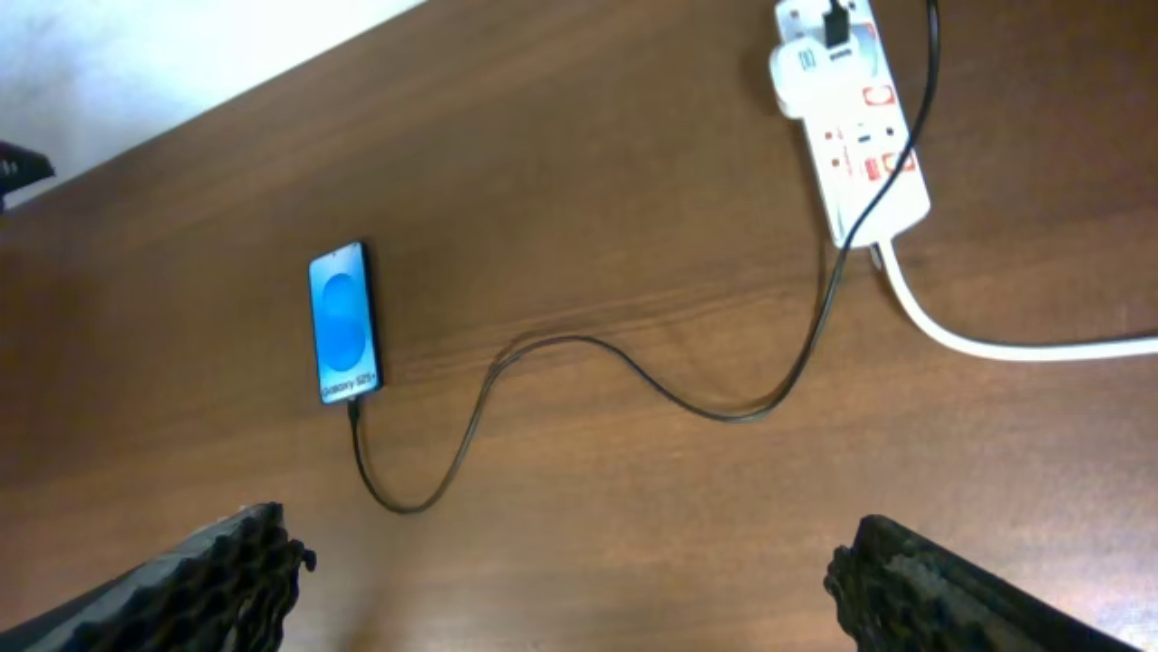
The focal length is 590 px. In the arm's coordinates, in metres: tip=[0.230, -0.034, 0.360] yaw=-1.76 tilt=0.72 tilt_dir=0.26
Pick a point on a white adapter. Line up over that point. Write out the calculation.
White adapter: at (835, 82)
Where the gripper would land: (753, 470)
Gap right in the image: about 0.075 m
Gap up in the image: about 0.270 m
Image right, in the arm's axes = (cos(yaw), sin(yaw)) = (cos(-1.76), sin(-1.76)) = (-0.188, -0.982)
Image up, in the arm's axes = (-sin(yaw), cos(yaw)) = (0.982, -0.188)
Move = gap right * image right + gap up * image up = 0.075 * (-0.188, -0.982) + 0.270 * (0.982, -0.188) = (0.251, -0.124) m
Goal = tip + move = (0.230, -0.034) + (0.251, -0.124) = (0.481, -0.158) m
Distance to move = sqrt(0.251^2 + (-0.124)^2) = 0.280 m
Lined up already (within 0.02 m)? 0.280 >= 0.02, so no
